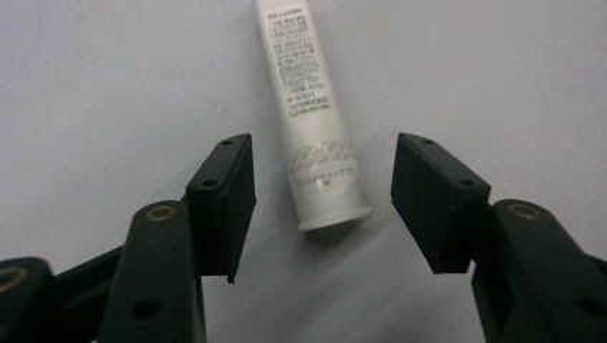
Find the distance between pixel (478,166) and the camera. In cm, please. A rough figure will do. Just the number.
12
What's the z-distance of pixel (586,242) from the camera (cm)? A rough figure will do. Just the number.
12
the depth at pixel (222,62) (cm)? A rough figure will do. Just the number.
13
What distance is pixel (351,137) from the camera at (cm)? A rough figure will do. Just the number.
12
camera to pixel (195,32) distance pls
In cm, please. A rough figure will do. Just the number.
13
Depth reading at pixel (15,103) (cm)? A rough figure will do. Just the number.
13
